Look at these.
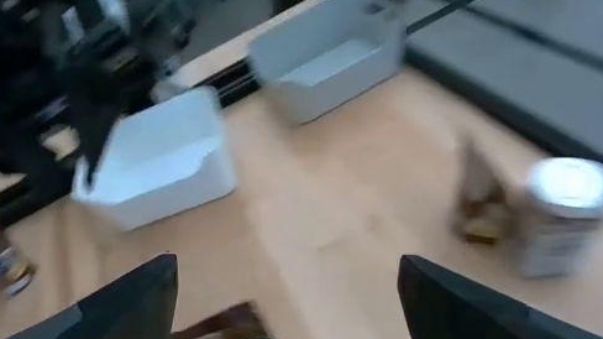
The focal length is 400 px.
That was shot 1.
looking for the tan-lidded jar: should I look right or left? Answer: Right.
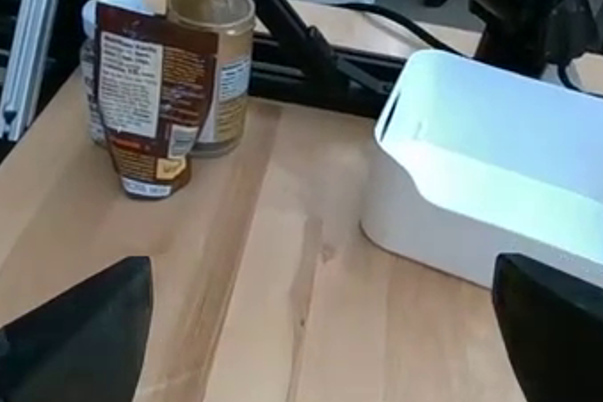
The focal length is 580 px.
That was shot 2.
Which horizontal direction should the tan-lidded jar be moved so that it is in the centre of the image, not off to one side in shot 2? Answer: Right.
